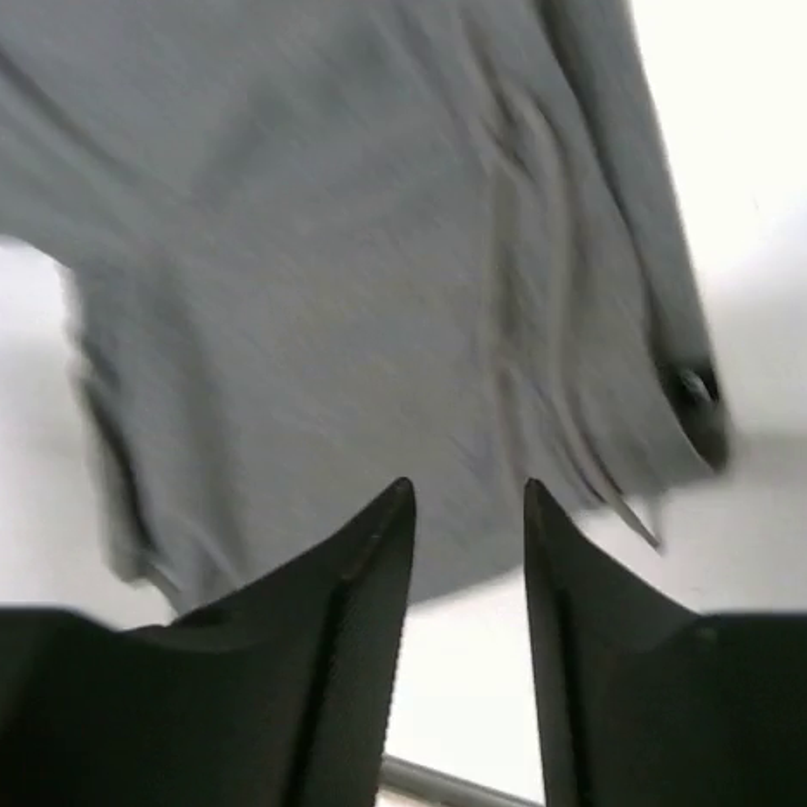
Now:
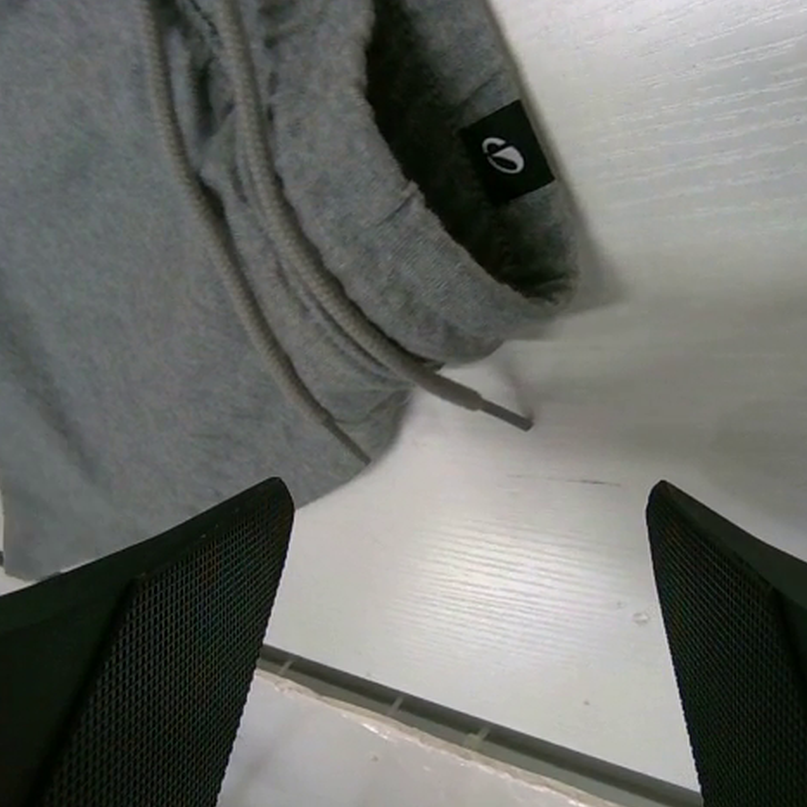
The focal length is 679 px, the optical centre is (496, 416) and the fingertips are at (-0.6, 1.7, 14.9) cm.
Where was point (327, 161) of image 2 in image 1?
[609, 379]
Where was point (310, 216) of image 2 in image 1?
[587, 406]
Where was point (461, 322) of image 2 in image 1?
[665, 476]
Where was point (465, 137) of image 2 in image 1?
[669, 368]
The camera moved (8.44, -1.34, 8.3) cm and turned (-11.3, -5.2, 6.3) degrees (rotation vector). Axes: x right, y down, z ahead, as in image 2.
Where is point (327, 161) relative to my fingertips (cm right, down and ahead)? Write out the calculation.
In image 1: (609, 379)
Lens distortion: small
Without the rotation = (609, 379) rotated by (11.3, 5.2, -6.3) degrees = (666, 223)
Disparity in x = 666 - 327 = 339 px
Pixels from centre = 666 - 496 = 170 px
Depth = (focal length · move right - pixels from centre · move ahead) / disparity = (679 · 8.44 - 170 · 8.3) / 339 = (5730.76 - 1411) / 339 = 4319.76 / 339 = 12.7 cm
Right of the camera = (x - centre x) · depth / focal length = (327 - 496) · 12.7 / 679 = -3.2 cm
Down from the camera = (y - centre y) · depth / focal length = (161 - 416) · 12.7 / 679 = -4.8 cm
From the fingertips = (right, down, depth) - fingertips = (-3.2, -4.8, 12.7) - (-0.6, 1.7, 14.9) = (-2.6, -6.5, -2.2) cm
Is that point where the fingertips would close? no
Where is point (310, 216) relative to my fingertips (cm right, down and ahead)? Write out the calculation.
In image 1: (587, 406)
Lens distortion: small
Without the rotation = (587, 406) rotated by (11.3, 5.2, -6.3) degrees = (644, 255)
Disparity in x = 644 - 310 = 334 px
Pixels from centre = 644 - 496 = 148 px
Depth = (focal length · move right - pixels from centre · move ahead) / disparity = (679 · 8.44 - 148 · 8.3) / 334 = (5730.76 - 1228.4) / 334 = 4502.36 / 334 = 13.5 cm
Right of the camera = (x - centre x) · depth / focal length = (310 - 496) · 13.5 / 679 = -3.7 cm
Down from the camera = (y - centre y) · depth / focal length = (216 - 416) · 13.5 / 679 = -4.0 cm
From the fingertips = (right, down, depth) - fingertips = (-3.7, -4.0, 13.5) - (-0.6, 1.7, 14.9) = (-3.1, -5.7, -1.4) cm
Is that point where the fingertips would close? no
